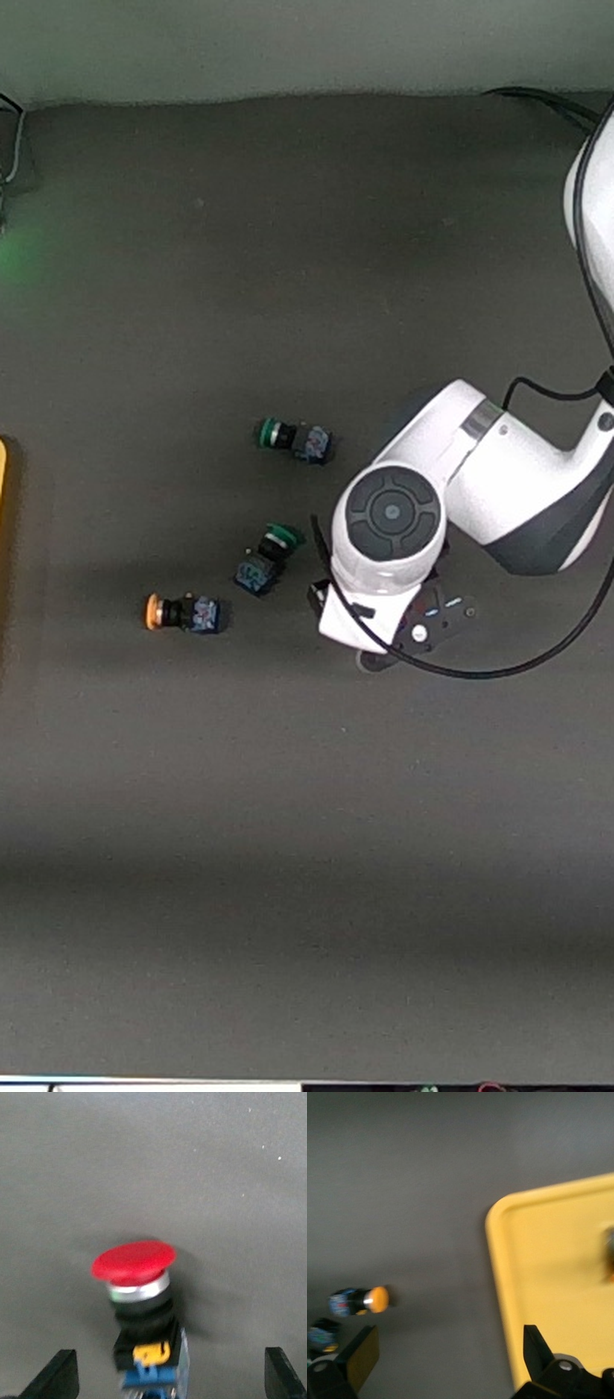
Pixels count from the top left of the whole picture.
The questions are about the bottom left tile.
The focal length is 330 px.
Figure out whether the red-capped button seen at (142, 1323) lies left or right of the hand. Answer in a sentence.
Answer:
Relative to my fingers, the red-capped button seen at (142, 1323) is on my left.
